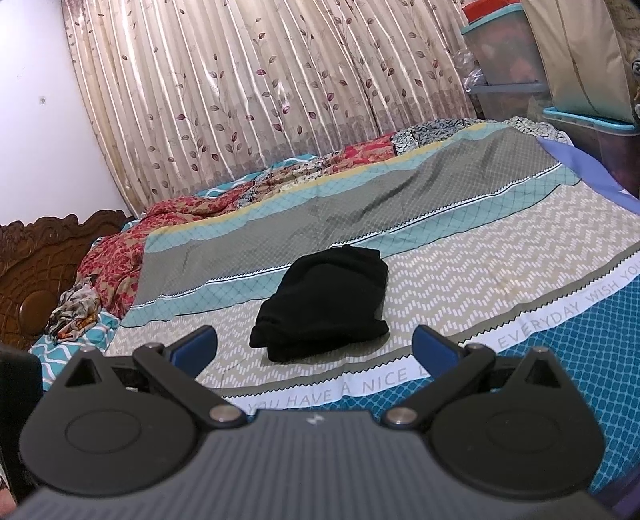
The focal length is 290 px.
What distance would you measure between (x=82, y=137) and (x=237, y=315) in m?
1.491

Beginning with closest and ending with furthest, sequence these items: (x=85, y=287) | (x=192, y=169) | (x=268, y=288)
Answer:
(x=268, y=288)
(x=85, y=287)
(x=192, y=169)

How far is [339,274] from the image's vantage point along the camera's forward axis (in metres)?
0.464

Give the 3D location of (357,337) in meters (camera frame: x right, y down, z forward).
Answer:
(0.061, 0.108, 0.386)

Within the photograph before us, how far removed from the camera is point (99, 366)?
65mm

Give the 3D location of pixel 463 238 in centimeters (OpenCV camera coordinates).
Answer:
(28.9, -3.5, 51.7)

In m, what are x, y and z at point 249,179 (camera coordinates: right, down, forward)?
(-0.286, -0.352, 1.304)

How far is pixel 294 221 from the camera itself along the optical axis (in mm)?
786

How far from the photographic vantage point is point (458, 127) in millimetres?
806

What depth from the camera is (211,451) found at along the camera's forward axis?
4.4 centimetres

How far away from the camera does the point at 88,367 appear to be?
2.67 inches

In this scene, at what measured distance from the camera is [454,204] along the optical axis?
1.935 ft

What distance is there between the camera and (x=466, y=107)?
1.124m

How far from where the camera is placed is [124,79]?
116.4cm

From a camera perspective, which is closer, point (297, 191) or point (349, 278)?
point (349, 278)

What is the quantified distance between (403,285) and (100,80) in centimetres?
184.5

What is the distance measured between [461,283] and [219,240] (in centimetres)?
68.0

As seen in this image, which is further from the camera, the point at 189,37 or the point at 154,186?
the point at 154,186

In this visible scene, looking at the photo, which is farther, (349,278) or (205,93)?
(205,93)

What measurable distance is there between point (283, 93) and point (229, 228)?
738 mm

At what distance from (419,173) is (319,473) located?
2.398 ft

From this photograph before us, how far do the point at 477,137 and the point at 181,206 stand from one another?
46.20 inches

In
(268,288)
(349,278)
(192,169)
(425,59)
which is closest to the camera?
(349,278)
